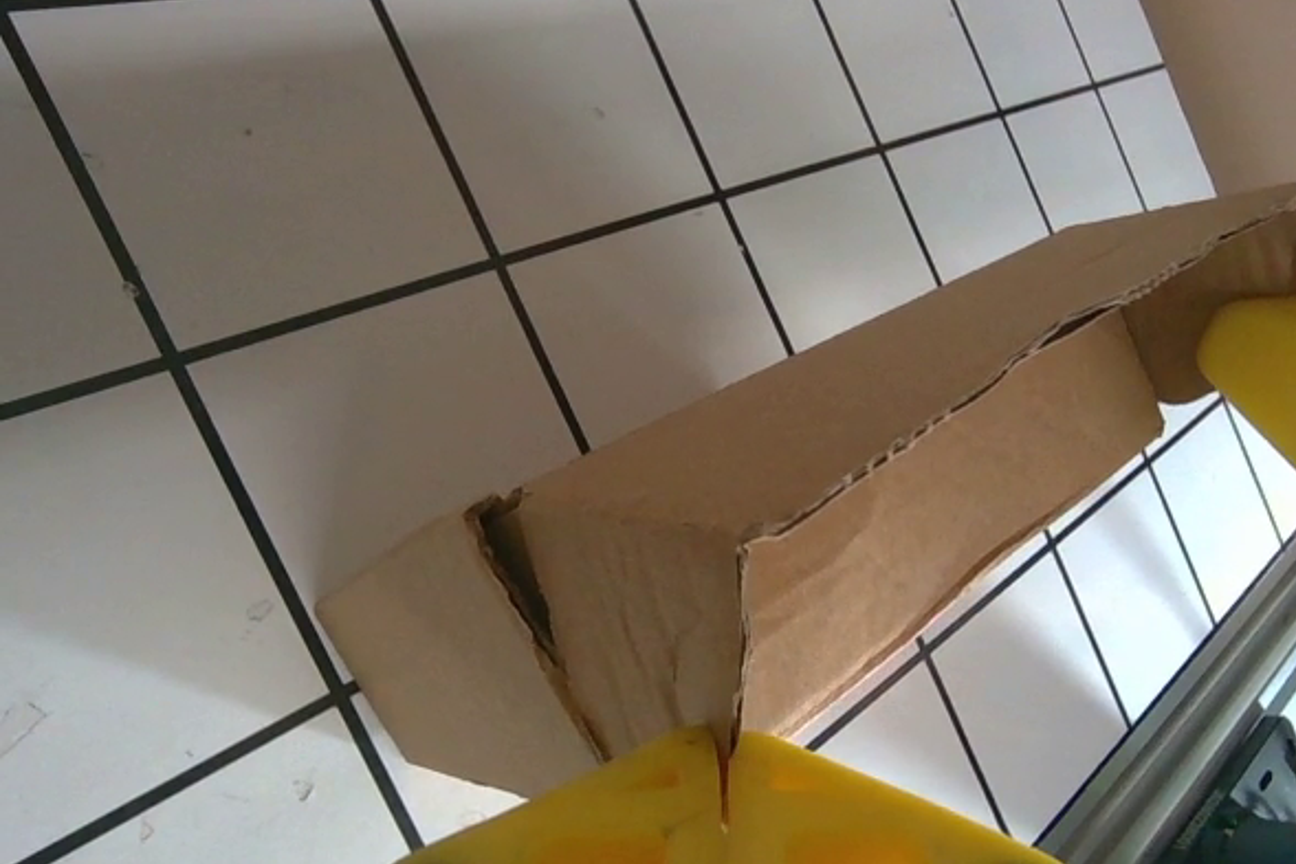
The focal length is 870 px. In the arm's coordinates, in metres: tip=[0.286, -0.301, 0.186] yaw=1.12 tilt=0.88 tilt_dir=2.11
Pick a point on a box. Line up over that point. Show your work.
Box: pixel (720, 566)
Going straight down, the gripper lands at: (535, 746)
Offset right in the image ~ -0.012 m, ignoring height (the point only appears right of the landing spot because of the viewpoint)
Offset up in the image ~ 0.020 m
Image right, in the arm's axes = (cos(yaw), sin(yaw)) = (cos(1.12), sin(1.12)) = (0.436, 0.900)
Image up, in the arm's axes = (-sin(yaw), cos(yaw)) = (-0.900, 0.436)
Move = offset right * image right + offset up * image up = -0.012 * (0.436, 0.900) + 0.020 * (-0.900, 0.436) = (-0.023, -0.002) m
New position = tip + move = (0.286, -0.301) + (-0.023, -0.002) = (0.263, -0.303) m
Distance to move = sqrt((-0.023)**2 + (-0.002)**2) = 0.023 m
Lined up to begin with (within 0.02 m)? 0.023 >= 0.02, so no
